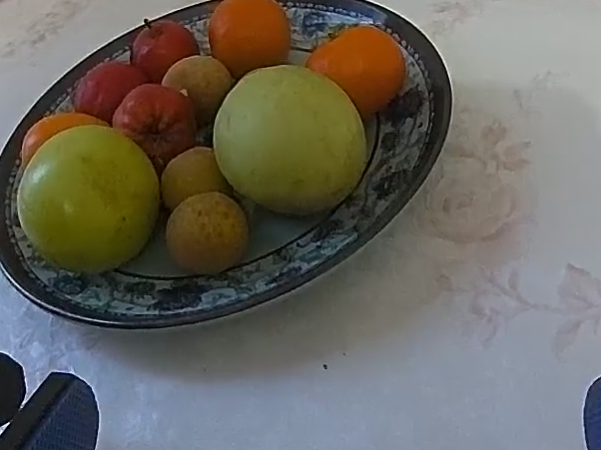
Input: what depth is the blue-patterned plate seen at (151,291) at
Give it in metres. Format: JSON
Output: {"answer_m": 0.178}
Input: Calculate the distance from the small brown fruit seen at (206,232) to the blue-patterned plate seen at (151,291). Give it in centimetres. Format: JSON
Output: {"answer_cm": 2.7}
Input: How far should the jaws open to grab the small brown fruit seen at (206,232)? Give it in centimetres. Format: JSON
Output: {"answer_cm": 2.4}
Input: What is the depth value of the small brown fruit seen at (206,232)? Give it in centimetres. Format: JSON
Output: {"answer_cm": 17.2}
